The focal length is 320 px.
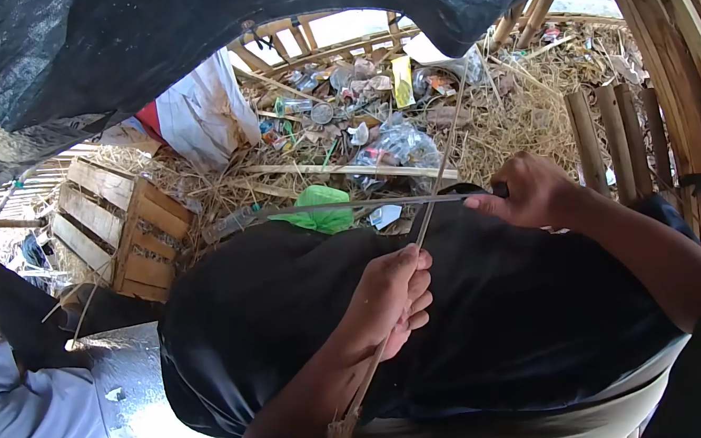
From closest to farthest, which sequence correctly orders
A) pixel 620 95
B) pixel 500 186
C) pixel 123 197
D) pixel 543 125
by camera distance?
pixel 500 186 → pixel 620 95 → pixel 123 197 → pixel 543 125

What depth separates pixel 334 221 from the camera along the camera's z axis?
38.56 inches

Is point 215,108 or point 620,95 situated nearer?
point 620,95

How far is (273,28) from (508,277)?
30.23 inches

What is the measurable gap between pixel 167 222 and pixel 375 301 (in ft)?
3.091

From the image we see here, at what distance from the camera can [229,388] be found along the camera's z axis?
1.121 ft

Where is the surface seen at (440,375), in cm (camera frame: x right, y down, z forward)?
(10.3, 18.7, 34.2)

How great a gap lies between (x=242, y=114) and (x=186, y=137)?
0.592 ft

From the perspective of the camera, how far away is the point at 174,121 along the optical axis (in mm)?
708

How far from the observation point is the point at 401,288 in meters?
0.295

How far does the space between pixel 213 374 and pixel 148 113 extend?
614 millimetres

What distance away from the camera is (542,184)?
319 millimetres

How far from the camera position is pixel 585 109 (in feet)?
1.505

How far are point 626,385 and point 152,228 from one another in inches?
56.22

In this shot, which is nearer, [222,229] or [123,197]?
[123,197]

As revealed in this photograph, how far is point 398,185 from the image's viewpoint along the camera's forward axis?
1.037m

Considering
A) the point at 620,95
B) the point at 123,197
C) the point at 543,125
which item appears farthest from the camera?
the point at 543,125

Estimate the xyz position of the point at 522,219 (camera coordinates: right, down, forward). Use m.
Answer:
(0.195, 0.000, 0.332)

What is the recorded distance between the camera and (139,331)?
1.920 ft

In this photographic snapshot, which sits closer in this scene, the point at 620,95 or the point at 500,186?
the point at 500,186

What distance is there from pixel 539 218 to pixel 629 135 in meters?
0.407

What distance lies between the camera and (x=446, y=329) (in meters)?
0.366

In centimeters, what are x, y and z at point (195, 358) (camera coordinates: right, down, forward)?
(-19.5, 16.9, 34.1)
